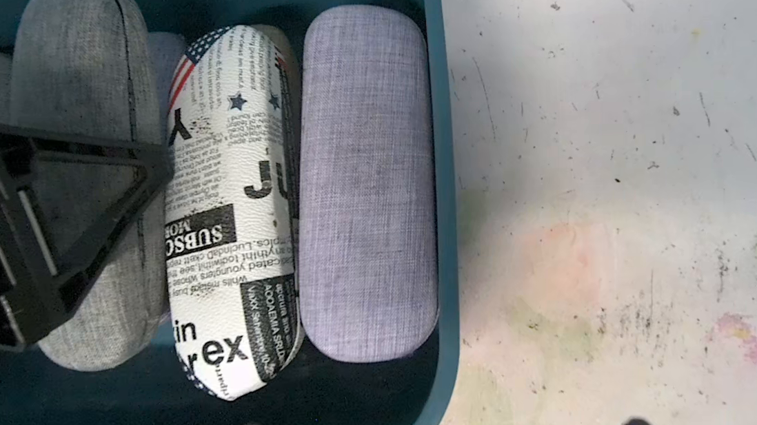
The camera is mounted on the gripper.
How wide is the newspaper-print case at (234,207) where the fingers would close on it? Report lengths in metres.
About 0.062 metres, judging by the image.
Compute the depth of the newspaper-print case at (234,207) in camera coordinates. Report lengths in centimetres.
Around 20.8 centimetres.
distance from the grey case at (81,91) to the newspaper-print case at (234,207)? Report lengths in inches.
3.3 inches or so.
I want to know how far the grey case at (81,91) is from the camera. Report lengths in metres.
About 0.208 metres.
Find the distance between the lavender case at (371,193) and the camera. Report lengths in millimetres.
About 204 millimetres from the camera.
